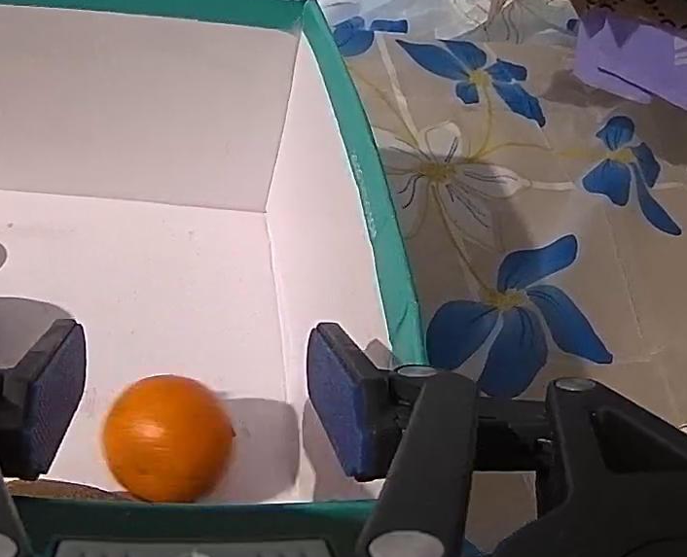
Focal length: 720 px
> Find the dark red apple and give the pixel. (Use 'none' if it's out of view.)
none
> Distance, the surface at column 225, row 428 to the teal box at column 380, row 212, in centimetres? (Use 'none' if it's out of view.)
about 8.1 cm
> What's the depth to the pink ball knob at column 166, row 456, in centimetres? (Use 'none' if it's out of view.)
none
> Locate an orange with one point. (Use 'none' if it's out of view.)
column 168, row 439
